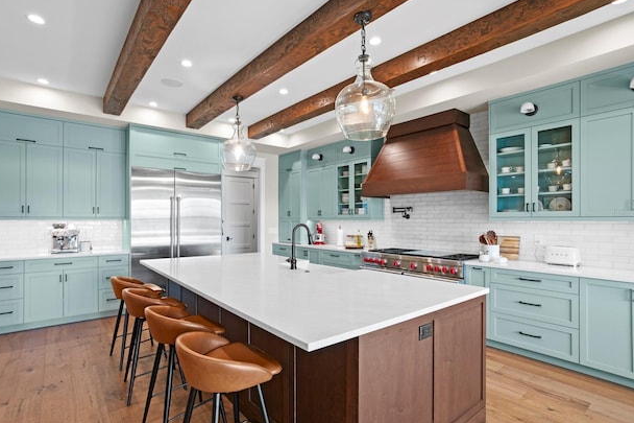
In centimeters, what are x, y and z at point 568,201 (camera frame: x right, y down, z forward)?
(238, -10, 333)

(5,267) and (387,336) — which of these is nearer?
(387,336)

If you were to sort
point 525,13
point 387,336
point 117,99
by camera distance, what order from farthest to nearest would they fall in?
point 117,99 > point 525,13 > point 387,336

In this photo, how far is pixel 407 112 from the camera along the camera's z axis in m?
4.23

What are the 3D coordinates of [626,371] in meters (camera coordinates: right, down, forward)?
(2.43, 1.25, 2.76)

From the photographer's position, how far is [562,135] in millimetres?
3363

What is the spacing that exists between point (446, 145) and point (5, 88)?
5.01 metres

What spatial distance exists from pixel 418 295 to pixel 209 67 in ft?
9.71

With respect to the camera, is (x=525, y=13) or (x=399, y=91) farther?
(x=399, y=91)

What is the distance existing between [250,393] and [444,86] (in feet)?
11.4

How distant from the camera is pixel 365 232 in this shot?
230 inches

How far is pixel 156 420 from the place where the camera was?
7.64 ft

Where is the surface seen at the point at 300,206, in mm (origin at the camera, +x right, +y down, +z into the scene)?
(-303, -98, 6579)

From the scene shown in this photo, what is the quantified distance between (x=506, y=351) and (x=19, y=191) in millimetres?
5913

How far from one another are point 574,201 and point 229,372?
337 centimetres

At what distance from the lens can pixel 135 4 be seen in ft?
8.41

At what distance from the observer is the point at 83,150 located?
483 cm

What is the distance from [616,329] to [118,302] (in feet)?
18.4

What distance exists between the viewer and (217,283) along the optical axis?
2456 millimetres

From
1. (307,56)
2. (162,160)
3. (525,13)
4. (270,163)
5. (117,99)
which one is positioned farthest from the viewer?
(270,163)

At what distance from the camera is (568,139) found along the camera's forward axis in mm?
3313

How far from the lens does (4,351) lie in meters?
3.58

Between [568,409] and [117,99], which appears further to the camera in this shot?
[117,99]
